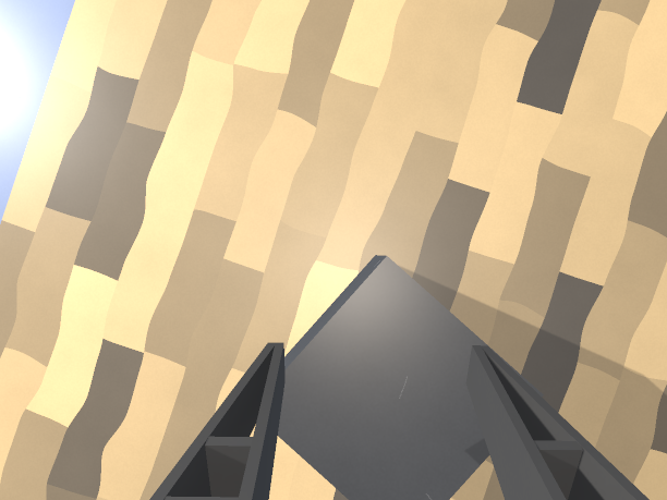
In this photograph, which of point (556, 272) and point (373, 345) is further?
point (556, 272)

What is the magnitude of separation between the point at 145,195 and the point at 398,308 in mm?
119

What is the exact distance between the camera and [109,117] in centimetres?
19.4

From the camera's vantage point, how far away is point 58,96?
195mm

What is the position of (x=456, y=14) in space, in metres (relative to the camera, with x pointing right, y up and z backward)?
(0.049, 0.094, -0.190)

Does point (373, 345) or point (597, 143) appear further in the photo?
point (597, 143)

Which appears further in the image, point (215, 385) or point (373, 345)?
point (215, 385)

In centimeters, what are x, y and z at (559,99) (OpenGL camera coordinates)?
(9.0, 6.0, -18.8)

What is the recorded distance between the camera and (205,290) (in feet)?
0.630

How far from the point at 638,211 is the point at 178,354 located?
192 millimetres

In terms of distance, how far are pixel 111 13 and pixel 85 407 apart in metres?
0.160

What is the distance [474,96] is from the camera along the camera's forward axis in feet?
0.621

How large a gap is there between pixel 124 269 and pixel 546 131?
178 mm

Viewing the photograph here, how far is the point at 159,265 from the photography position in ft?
0.632

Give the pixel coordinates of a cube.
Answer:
[385,395]

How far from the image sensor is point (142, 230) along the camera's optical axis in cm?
19.3

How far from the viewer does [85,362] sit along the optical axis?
19.3cm

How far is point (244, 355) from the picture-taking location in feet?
0.628
